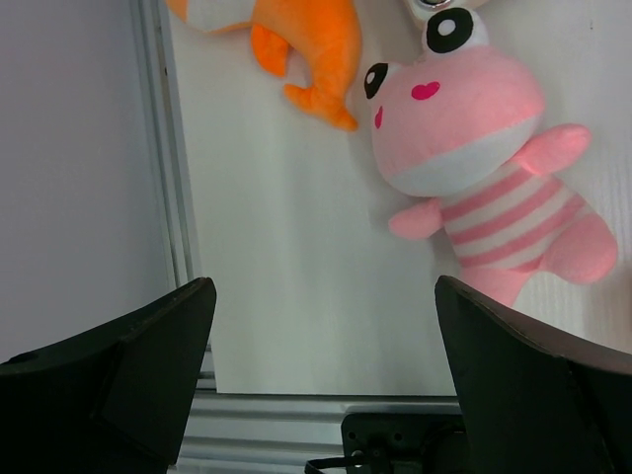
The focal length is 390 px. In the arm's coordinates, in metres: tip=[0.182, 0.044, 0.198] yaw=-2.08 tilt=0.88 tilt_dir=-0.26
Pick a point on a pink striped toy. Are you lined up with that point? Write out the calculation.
Pink striped toy: at (479, 158)
Spot straight below the gripper: (389, 254)
Error right in the picture ≈ 0.065 m
Error up in the picture ≈ 0.065 m
Picture right, in the arm's axes = (cos(yaw), sin(yaw)) = (cos(-2.08), sin(-2.08)) = (-0.487, -0.873)
Picture up, in the arm's axes = (-sin(yaw), cos(yaw)) = (0.873, -0.487)
Move = error right × picture right + error up × picture up = 0.065 × (-0.487, -0.873) + 0.065 × (0.873, -0.487) = (0.025, -0.088) m
New position = tip + move = (0.182, 0.044) + (0.025, -0.088) = (0.207, -0.044) m
Distance to move = √(0.025² + (-0.088)²) = 0.091 m
Lined up (within 0.02 m)? 0.091 ≥ 0.02, so no
